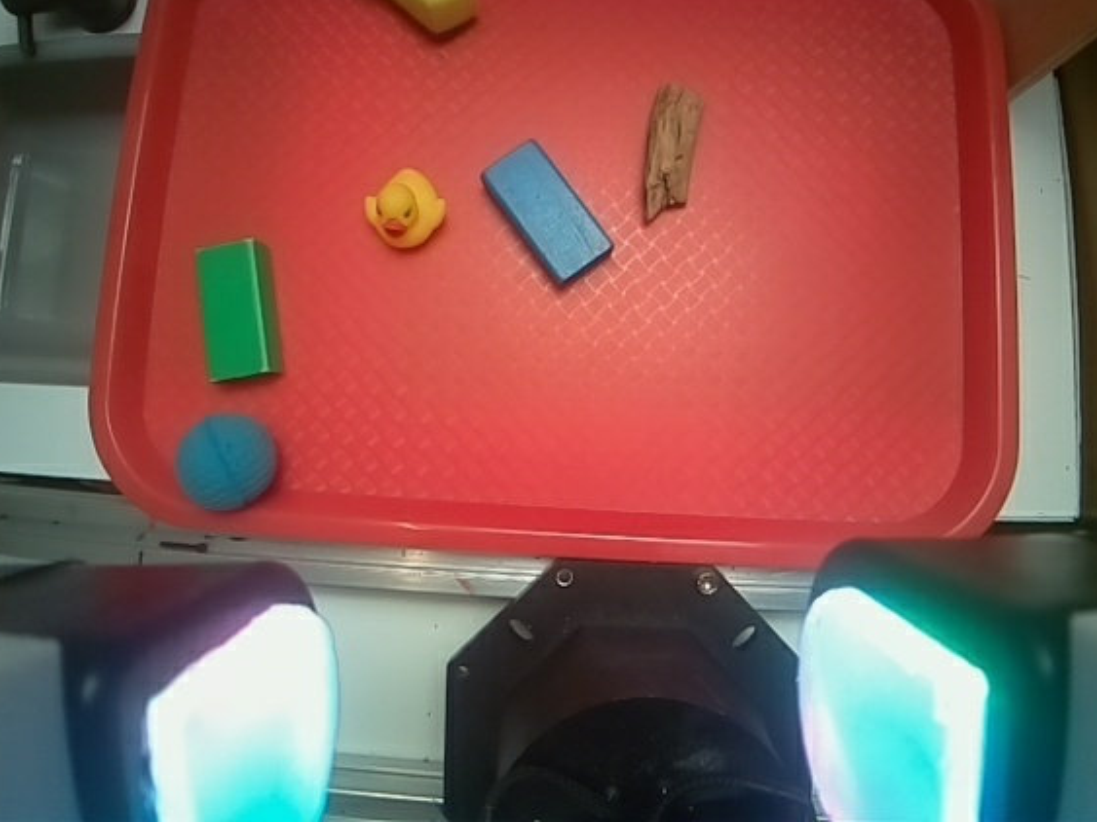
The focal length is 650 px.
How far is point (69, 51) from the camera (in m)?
0.307
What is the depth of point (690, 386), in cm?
28.8
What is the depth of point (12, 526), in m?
0.290
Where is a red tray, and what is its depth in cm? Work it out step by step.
Position in the image: (795, 454)
Endpoints: (115, 202), (1011, 259)
Size in the image = sqrt((1011 - 115)^2 + (259 - 202)^2) = 898 px
Physical size ≈ 41.0 cm
Depth = focal length * physical size / size in the image = 650 * 41.0 / 898 = 29.7 cm
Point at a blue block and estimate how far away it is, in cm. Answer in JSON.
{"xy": [546, 209], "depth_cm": 28.1}
